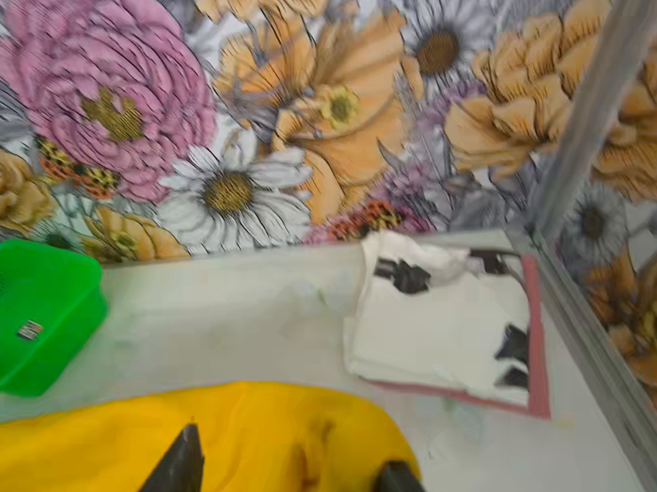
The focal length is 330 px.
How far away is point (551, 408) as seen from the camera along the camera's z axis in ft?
1.485

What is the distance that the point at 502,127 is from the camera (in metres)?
0.563

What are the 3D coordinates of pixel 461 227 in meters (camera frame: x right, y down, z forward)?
(0.254, -0.031, 0.702)

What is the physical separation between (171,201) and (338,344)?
0.415 meters

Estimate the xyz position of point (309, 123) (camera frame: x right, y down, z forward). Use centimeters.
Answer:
(-3.6, -18.3, 54.1)

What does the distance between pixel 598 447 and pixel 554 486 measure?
71 millimetres

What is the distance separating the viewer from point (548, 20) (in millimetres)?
471

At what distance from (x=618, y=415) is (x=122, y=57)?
2.608ft

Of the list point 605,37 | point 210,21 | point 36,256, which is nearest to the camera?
point 210,21

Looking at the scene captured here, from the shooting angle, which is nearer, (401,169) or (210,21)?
(210,21)

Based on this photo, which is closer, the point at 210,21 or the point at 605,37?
the point at 210,21

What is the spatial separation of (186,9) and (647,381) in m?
0.765

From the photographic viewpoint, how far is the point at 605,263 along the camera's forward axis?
559 mm

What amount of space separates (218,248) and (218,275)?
8.7cm

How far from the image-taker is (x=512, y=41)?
483 mm

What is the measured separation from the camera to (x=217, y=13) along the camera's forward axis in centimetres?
43.4

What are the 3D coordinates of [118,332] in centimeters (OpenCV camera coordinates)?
(-40.3, 15.5, 58.0)

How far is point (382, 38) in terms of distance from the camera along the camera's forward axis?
46.8 centimetres

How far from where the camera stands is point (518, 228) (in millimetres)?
692

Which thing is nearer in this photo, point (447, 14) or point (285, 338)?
point (447, 14)

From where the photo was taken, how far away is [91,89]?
0.482 m

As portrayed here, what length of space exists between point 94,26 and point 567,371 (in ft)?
2.553

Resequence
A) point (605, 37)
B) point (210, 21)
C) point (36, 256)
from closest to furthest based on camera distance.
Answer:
point (210, 21)
point (605, 37)
point (36, 256)
